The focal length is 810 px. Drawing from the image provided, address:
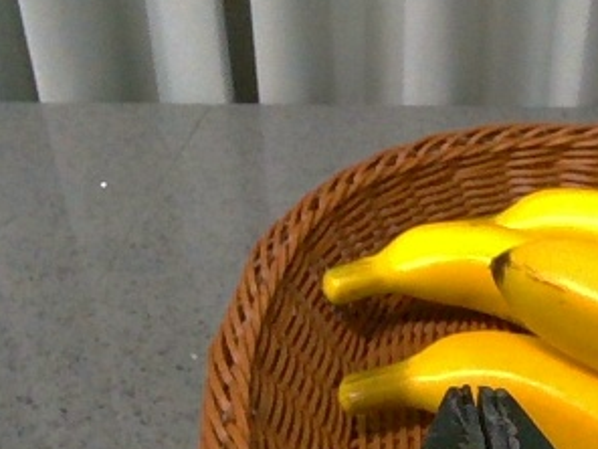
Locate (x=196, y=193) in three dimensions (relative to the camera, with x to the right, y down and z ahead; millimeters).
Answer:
(-62, -19, 508)

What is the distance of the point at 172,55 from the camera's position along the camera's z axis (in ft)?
2.098

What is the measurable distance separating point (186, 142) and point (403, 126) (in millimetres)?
155

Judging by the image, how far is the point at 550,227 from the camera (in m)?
0.370

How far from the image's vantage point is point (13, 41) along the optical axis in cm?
67.2

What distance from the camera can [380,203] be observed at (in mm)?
379

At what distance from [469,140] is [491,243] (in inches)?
3.10

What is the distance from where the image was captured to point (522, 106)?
0.637m

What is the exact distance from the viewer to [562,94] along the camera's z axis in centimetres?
61.3

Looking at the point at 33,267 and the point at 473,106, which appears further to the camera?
the point at 473,106

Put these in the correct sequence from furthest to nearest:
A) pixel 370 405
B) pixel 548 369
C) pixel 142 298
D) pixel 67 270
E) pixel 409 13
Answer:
1. pixel 409 13
2. pixel 67 270
3. pixel 142 298
4. pixel 370 405
5. pixel 548 369

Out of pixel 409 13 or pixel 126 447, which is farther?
pixel 409 13

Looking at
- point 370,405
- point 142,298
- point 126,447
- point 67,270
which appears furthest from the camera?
point 67,270

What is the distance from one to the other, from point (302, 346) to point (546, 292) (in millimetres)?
97

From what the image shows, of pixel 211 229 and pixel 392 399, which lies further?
pixel 211 229

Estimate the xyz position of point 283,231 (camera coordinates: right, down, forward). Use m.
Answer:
(-0.006, 0.003, 0.334)

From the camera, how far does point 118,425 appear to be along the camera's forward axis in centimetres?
33.3

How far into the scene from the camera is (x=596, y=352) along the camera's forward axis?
258mm

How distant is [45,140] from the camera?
0.589 m

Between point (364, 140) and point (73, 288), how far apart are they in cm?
23.5

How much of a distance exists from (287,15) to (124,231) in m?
0.233

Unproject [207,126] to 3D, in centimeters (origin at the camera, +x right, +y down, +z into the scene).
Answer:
(-6.6, -7.2, 59.9)

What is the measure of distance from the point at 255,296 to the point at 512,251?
0.306ft
